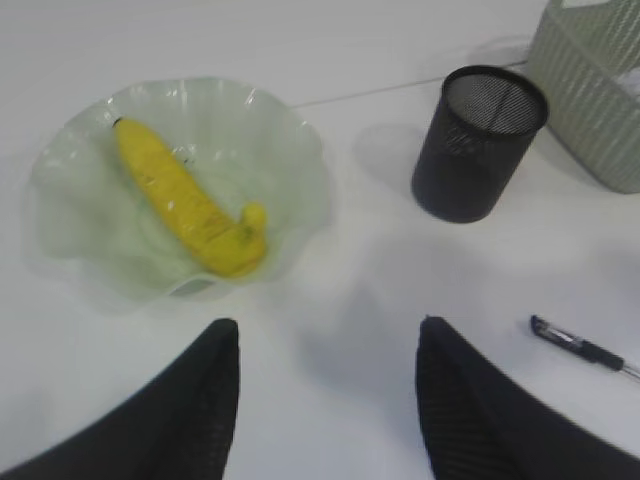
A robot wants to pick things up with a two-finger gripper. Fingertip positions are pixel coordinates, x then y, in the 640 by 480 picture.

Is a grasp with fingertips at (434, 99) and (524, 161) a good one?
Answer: Yes

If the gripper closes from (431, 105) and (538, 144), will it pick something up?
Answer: Yes

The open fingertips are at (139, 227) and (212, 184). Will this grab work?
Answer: Yes

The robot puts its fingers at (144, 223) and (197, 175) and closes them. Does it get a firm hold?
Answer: Yes

